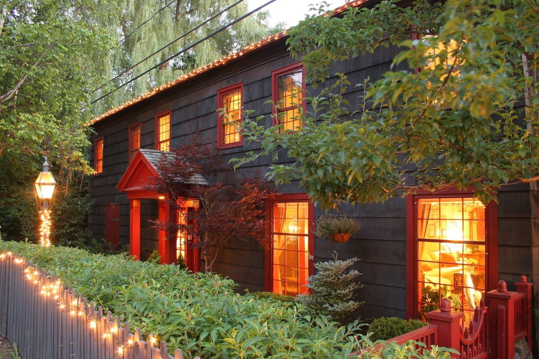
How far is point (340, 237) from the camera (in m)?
7.07
